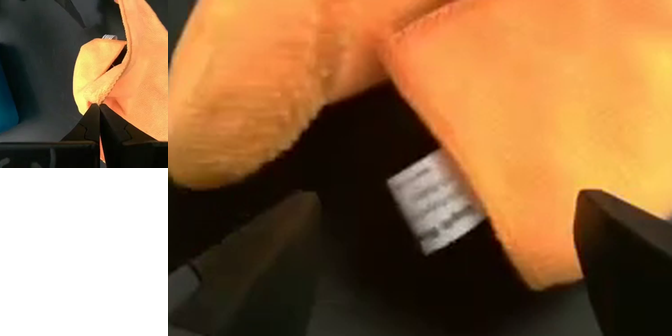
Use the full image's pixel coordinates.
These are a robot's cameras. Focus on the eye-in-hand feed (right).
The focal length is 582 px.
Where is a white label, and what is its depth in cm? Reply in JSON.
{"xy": [428, 202], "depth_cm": 13.2}
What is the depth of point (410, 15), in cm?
14.0
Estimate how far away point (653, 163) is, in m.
0.15
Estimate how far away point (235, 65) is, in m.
0.13
